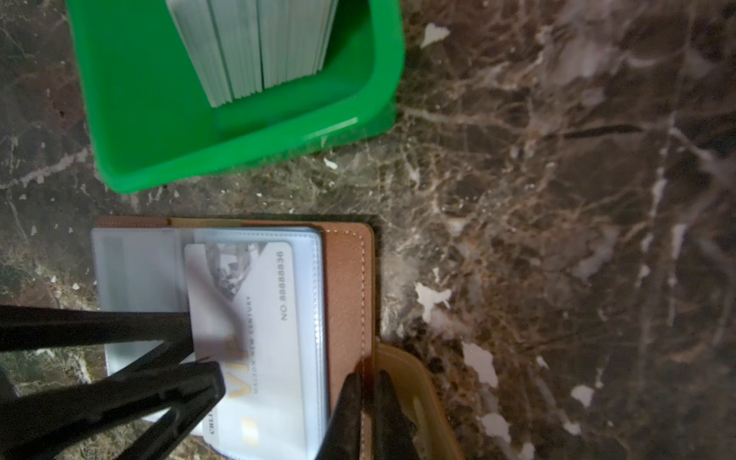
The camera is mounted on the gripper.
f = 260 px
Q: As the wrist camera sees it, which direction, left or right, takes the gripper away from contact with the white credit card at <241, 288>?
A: right
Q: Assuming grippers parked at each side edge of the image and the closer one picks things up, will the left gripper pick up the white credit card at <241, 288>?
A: yes
